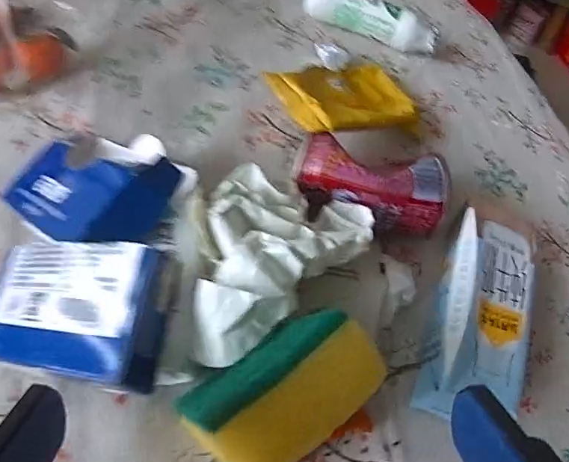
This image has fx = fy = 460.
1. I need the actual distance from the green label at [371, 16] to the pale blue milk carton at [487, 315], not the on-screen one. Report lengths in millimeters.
Roughly 259 millimetres in a straight line.
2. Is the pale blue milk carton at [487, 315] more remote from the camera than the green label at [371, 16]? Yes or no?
no
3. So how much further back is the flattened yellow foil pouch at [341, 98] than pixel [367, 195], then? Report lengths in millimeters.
Depth difference is 53 millimetres.
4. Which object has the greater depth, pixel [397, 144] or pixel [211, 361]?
Looks like pixel [397, 144].
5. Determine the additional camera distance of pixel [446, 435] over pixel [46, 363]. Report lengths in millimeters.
Pixel [446, 435] sits 51 millimetres further back.
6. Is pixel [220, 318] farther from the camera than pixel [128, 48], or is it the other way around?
Pixel [128, 48] sits farther back.
